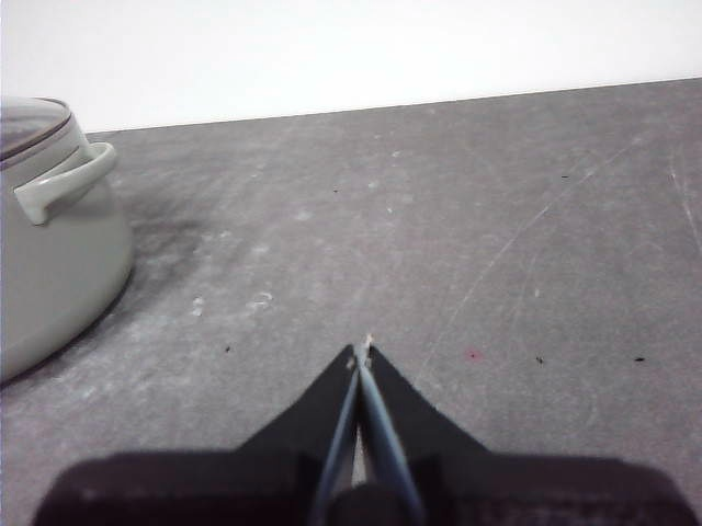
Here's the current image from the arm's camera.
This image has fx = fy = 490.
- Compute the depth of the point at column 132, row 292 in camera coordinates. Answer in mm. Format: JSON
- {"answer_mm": 401}
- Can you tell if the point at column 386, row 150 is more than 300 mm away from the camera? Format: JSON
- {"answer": true}
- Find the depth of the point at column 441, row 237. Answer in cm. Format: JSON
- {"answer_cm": 40.9}
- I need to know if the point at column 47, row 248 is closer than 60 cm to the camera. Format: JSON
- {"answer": true}
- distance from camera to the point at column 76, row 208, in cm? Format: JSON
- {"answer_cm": 31.8}
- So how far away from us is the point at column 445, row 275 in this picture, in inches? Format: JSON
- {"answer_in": 14.2}
